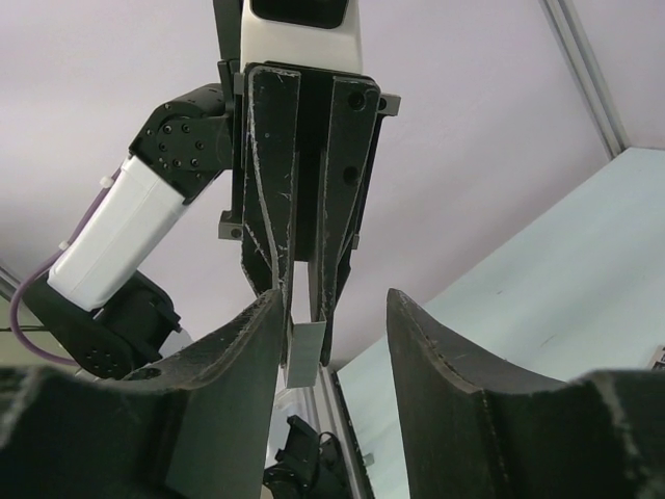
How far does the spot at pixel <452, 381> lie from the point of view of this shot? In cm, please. 6.8
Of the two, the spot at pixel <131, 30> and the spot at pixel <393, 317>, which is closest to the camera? spot at pixel <393, 317>
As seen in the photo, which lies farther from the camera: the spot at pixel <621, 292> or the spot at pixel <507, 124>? spot at pixel <507, 124>
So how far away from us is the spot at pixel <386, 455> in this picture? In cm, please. 57.2
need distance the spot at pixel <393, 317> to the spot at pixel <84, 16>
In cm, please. 71.3
